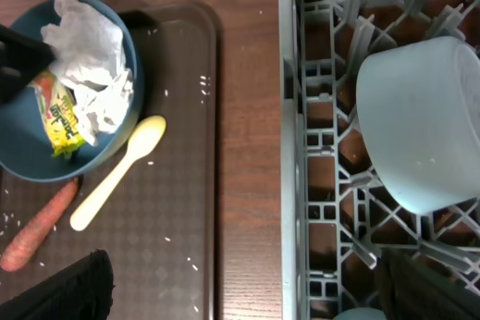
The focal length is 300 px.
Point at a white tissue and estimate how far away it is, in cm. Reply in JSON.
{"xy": [90, 69], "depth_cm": 30.5}
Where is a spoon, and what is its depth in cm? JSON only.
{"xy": [147, 133], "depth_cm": 32.5}
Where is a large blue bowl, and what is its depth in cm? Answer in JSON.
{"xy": [16, 139], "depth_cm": 34.3}
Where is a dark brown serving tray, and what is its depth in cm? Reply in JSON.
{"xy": [152, 227], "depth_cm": 32.1}
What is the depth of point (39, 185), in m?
0.362
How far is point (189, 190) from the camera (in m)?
0.315
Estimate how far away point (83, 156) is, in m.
0.341
